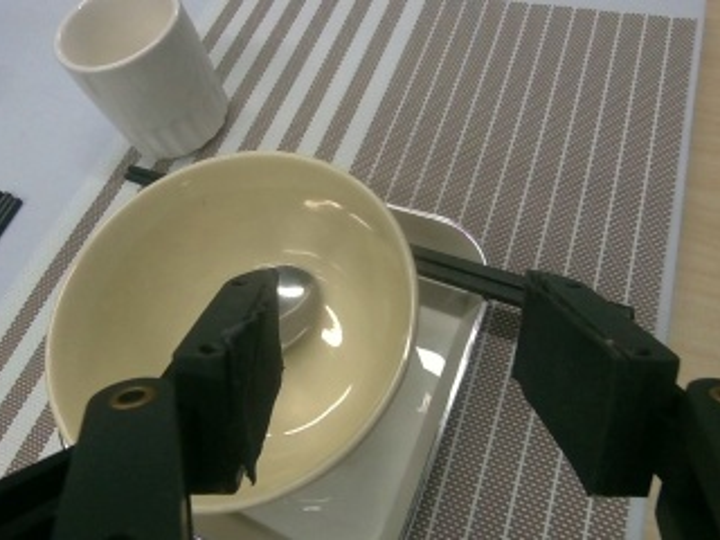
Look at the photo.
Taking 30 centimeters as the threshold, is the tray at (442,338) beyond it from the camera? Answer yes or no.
No.
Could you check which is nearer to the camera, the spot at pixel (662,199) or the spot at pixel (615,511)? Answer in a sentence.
Of the spot at pixel (615,511) and the spot at pixel (662,199), the one nearer the lens is the spot at pixel (615,511).
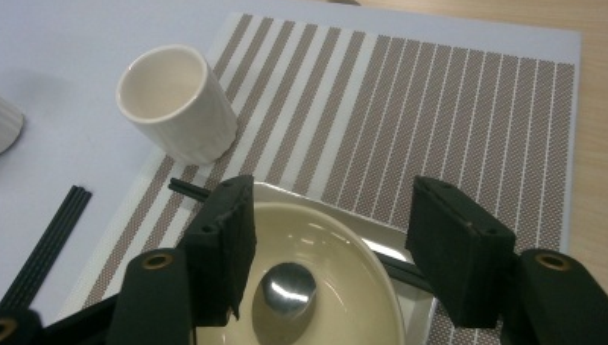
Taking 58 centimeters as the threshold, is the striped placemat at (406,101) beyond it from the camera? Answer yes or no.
No.
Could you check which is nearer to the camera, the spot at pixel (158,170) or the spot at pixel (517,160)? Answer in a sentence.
Of the spot at pixel (517,160) and the spot at pixel (158,170), the one nearer the lens is the spot at pixel (517,160).
